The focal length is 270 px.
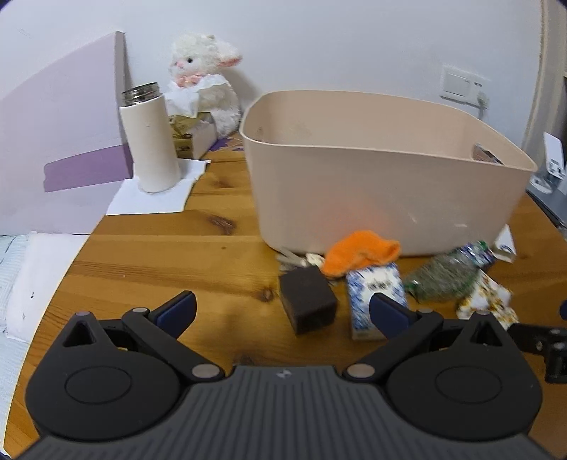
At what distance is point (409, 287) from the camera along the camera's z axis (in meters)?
0.212

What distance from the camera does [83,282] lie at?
22.9cm

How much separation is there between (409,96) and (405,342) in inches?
26.05

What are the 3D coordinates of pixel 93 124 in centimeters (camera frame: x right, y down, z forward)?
(-47.4, -26.3, 48.7)

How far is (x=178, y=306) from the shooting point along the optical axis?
11.8 cm

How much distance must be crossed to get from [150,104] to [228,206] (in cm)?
17.1

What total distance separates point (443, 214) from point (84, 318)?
0.843 ft

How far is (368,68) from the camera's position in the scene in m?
0.512

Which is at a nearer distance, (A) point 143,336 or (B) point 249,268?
(A) point 143,336

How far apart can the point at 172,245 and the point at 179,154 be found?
0.667 feet

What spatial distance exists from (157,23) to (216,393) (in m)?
0.698

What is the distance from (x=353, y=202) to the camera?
200mm

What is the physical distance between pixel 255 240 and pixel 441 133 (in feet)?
1.047

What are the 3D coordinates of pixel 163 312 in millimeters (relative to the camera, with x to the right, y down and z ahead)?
(-54, 36, 104)

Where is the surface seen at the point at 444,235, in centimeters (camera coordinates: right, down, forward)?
(15.5, 0.5, 22.5)

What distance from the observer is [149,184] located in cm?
34.2

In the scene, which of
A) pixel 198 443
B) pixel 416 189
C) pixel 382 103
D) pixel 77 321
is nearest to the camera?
pixel 198 443

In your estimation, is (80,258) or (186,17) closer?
(80,258)

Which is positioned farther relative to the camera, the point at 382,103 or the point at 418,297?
the point at 382,103

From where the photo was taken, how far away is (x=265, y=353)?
0.183 m

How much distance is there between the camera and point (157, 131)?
0.997 feet

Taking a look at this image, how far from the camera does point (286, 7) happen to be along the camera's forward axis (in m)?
0.422

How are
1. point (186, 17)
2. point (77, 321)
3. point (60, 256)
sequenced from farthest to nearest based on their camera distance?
1. point (60, 256)
2. point (186, 17)
3. point (77, 321)
